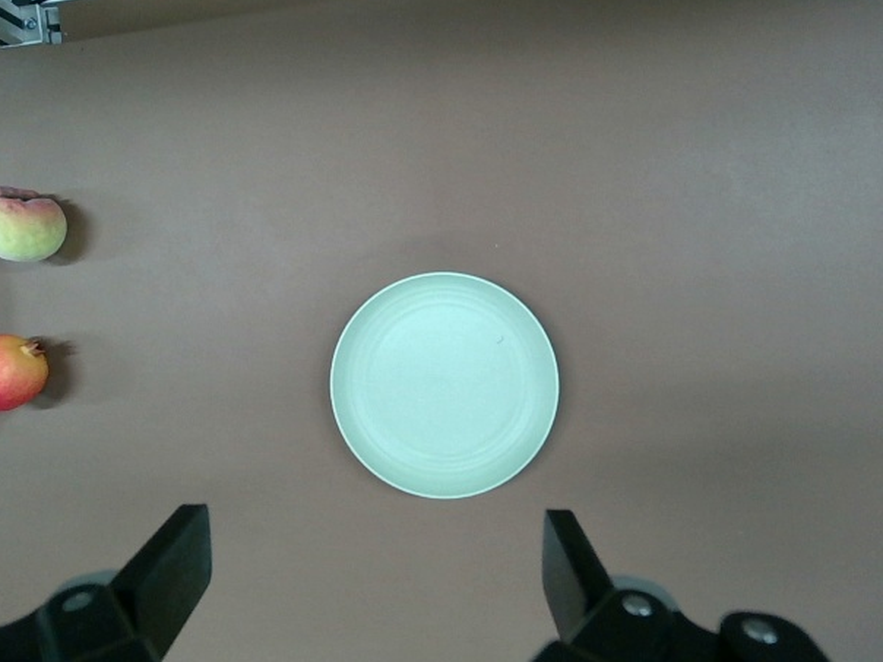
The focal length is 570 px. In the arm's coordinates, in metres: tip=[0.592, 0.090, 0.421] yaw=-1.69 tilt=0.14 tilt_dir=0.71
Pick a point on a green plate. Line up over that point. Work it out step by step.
Green plate: at (445, 385)
Going straight down, the gripper lands at: (447, 363)
Offset right in the picture ≈ -0.003 m
Offset up in the picture ≈ -0.022 m
Picture right, in the arm's axes = (cos(yaw), sin(yaw)) = (cos(-1.69), sin(-1.69)) = (-0.119, -0.993)
Picture up, in the arm's axes = (-sin(yaw), cos(yaw)) = (0.993, -0.119)
Move = offset right × picture right + offset up × picture up = -0.003 × (-0.119, -0.993) + (-0.022) × (0.993, -0.119) = (-0.021, 0.006) m
New position = tip + move = (0.592, 0.090) + (-0.021, 0.006) = (0.571, 0.096) m
Length of the move = √((-0.021)² + 0.006²) = 0.022 m
Already lined up (within 0.02 m)? 0.022 ≥ 0.02, so no
